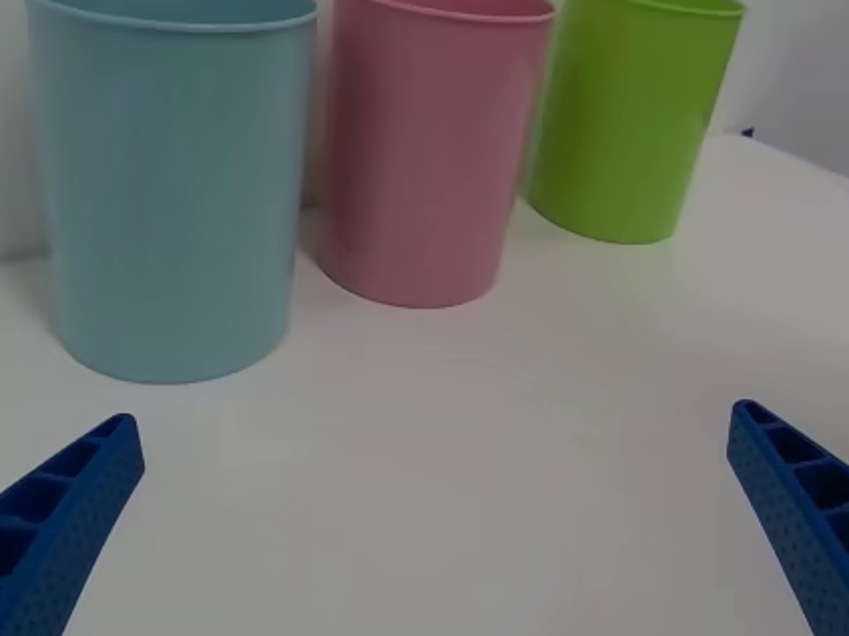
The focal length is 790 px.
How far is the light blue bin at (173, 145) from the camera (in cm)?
43.0
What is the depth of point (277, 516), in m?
0.393
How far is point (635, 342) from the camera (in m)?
0.581
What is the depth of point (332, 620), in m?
0.342
